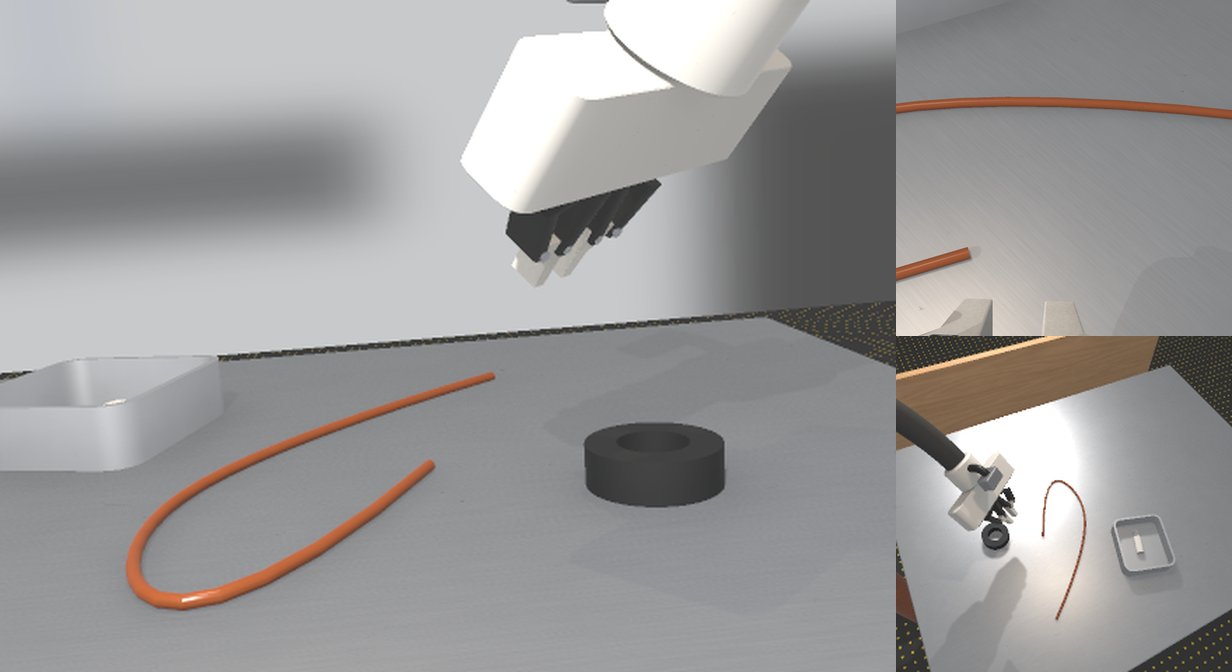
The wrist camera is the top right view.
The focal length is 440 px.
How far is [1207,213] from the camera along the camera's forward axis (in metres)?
0.238

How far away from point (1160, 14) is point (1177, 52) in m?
0.038

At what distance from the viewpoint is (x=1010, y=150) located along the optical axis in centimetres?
24.7

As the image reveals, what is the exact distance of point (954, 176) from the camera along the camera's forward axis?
0.235 meters

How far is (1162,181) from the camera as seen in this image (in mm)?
245

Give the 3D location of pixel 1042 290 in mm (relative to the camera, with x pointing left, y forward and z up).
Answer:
(10, 208, -57)

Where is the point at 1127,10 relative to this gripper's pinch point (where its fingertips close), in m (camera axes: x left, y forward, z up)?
(-0.056, 0.212, 0.151)

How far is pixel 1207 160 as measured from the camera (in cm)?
25.6

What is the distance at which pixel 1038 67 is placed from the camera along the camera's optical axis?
11.07 inches

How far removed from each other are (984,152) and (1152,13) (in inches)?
6.51

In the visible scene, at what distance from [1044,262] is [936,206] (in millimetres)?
62

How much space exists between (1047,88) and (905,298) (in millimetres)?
144

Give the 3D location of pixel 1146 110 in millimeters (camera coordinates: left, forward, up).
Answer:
(-50, 267, 35)

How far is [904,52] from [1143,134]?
0.514 feet

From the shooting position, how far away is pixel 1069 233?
224 millimetres

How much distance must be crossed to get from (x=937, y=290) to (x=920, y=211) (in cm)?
4.2

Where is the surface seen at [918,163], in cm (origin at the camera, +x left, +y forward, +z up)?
(7.8, 23.7, 0.2)

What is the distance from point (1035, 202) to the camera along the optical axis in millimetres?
231

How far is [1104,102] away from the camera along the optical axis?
0.866 ft
